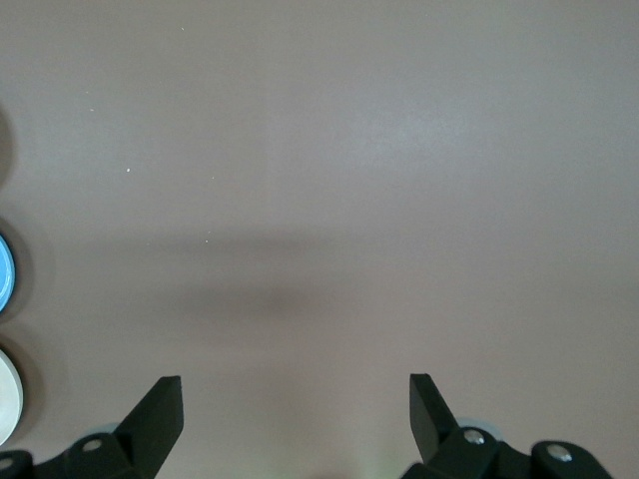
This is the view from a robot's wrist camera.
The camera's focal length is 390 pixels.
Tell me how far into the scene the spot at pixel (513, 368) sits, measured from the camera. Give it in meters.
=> 0.600
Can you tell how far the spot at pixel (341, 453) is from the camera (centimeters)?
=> 64.2
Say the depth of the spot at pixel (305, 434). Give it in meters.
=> 0.639
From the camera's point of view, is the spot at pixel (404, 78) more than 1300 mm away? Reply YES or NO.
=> NO
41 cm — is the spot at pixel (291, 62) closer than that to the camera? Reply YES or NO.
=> NO
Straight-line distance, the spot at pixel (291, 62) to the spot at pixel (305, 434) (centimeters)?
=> 58.2
